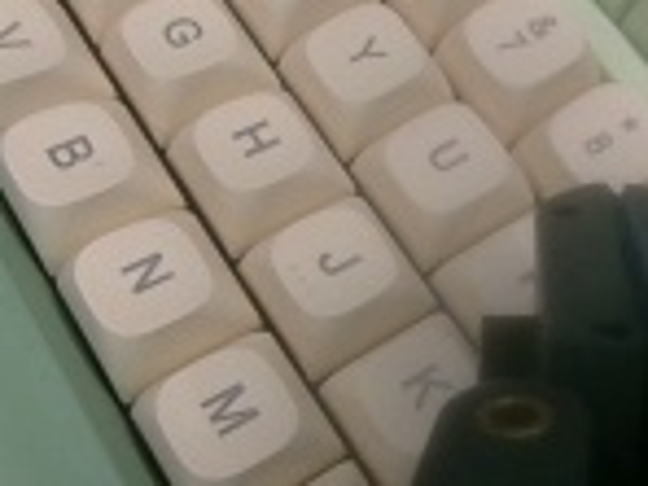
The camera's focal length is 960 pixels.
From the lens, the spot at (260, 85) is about 12.7cm away.
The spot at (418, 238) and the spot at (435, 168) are 0.9cm apart.
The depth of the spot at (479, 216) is 11.7cm.
